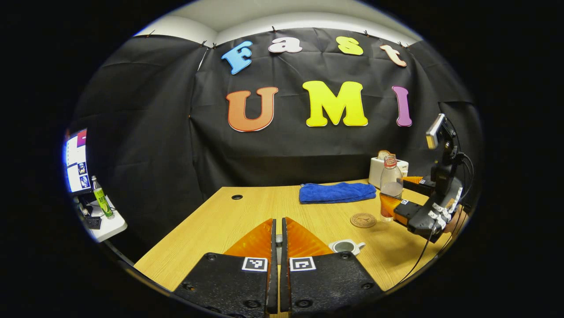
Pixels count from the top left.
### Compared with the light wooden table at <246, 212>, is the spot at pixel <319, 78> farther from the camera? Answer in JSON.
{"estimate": true}

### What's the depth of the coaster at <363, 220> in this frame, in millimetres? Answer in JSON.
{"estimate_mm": 358}

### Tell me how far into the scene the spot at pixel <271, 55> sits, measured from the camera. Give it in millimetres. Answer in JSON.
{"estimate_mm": 662}

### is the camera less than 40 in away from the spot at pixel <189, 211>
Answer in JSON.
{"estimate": true}

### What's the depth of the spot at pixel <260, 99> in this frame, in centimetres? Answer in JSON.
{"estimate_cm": 70.4}

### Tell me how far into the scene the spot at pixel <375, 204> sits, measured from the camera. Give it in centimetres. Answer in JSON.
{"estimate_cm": 44.3}

